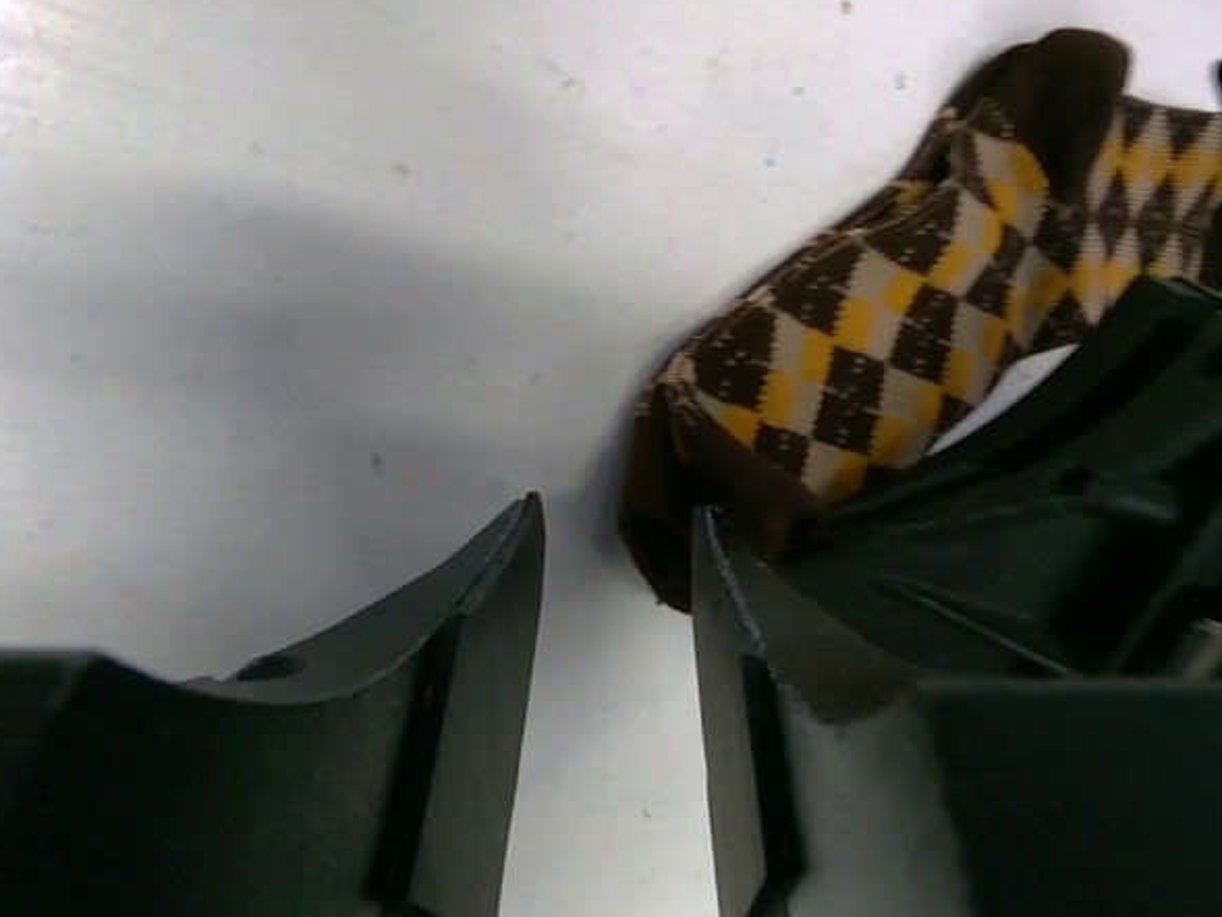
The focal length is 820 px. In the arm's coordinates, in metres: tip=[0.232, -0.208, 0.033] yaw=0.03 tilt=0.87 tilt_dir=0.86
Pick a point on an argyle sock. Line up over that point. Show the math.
Argyle sock: pixel (1050, 185)
Where the gripper would land: (544, 483)
Gap right in the image ≈ 0.153 m
Gap up in the image ≈ 0.061 m
Image right, in the arm's axes = (cos(yaw), sin(yaw)) = (cos(0.03), sin(0.03)) = (1.000, 0.030)
Image up, in the arm's axes = (-sin(yaw), cos(yaw)) = (-0.030, 1.000)
Move = gap right · image right + gap up · image up = 0.153 · (1.000, 0.030) + 0.061 · (-0.030, 1.000) = (0.151, 0.066) m
Target = tip + move = (0.232, -0.208) + (0.151, 0.066) = (0.383, -0.142) m
Length of the move = √(0.151² + 0.066²) = 0.165 m
Lined up already (within 0.02 m)? 0.165 ≥ 0.02, so no
